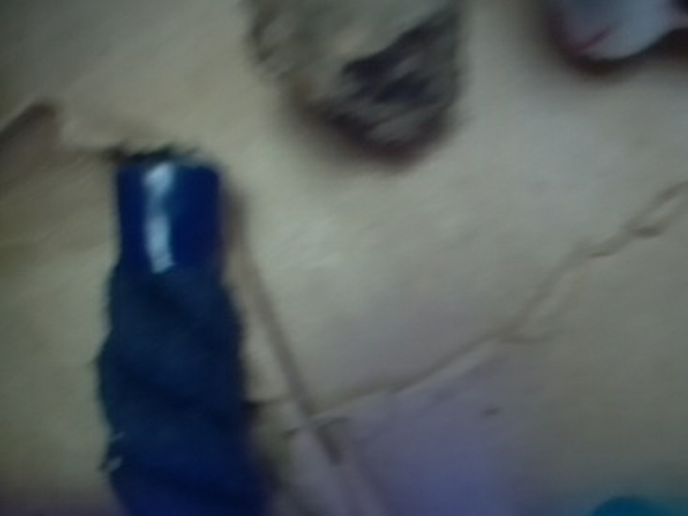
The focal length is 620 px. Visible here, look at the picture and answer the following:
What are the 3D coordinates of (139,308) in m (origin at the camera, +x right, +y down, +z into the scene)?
(-0.025, 0.006, 0.073)

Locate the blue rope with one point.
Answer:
(186, 468)

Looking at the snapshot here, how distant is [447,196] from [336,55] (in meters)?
0.030

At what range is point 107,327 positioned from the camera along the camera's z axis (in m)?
0.075

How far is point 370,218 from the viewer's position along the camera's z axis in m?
0.088

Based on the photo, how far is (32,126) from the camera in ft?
0.281

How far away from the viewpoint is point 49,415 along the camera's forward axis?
8.2 centimetres

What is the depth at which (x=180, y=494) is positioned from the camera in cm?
7.4

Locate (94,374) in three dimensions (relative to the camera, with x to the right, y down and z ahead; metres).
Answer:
(-0.034, 0.016, 0.083)

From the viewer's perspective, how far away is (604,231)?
88 mm

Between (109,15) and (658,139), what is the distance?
7.9 centimetres

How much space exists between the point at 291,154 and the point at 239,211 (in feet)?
0.035

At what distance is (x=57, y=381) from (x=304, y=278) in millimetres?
38

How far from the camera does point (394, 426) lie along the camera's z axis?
0.085 m

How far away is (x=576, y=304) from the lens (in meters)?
0.087
